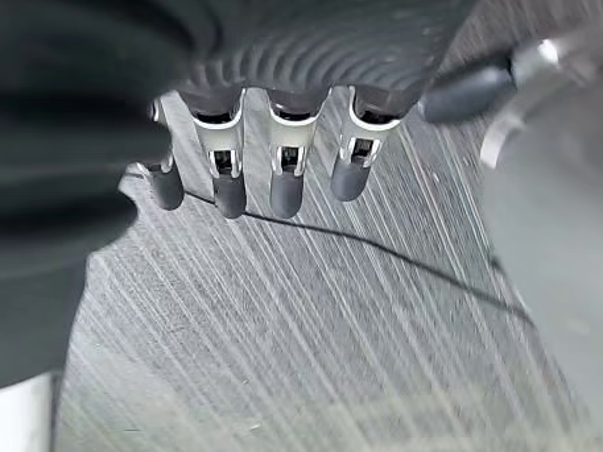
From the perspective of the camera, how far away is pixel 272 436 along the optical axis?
960 mm

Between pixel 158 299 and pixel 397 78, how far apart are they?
819 millimetres

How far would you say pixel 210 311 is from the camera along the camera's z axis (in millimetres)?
821

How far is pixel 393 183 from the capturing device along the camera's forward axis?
65.3 centimetres

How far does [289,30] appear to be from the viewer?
0.247 feet

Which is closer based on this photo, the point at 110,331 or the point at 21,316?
the point at 21,316

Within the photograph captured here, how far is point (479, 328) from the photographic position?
29.19 inches

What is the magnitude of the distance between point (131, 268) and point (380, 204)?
496 mm

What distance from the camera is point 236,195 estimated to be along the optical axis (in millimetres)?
212

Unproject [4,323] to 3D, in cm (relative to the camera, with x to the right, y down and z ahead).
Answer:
(-5.1, 1.7, 6.5)

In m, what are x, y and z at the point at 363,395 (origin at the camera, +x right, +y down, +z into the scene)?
(0.129, 0.355, 0.855)

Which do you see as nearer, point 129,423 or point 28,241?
point 28,241

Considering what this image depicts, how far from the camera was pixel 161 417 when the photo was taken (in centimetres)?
100.2

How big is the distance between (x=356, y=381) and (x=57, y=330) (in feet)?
2.754

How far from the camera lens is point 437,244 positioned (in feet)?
2.248

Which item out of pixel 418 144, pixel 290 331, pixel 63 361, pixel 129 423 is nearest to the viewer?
pixel 63 361

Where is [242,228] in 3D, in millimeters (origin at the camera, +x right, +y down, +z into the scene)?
(-104, 5, 724)

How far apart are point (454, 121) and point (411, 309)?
0.317 meters

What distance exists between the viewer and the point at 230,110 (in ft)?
0.446

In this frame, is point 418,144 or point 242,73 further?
point 418,144

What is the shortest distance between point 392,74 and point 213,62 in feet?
0.127

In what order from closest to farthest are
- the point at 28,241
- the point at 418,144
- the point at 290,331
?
the point at 28,241, the point at 418,144, the point at 290,331

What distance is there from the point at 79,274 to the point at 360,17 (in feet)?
0.218
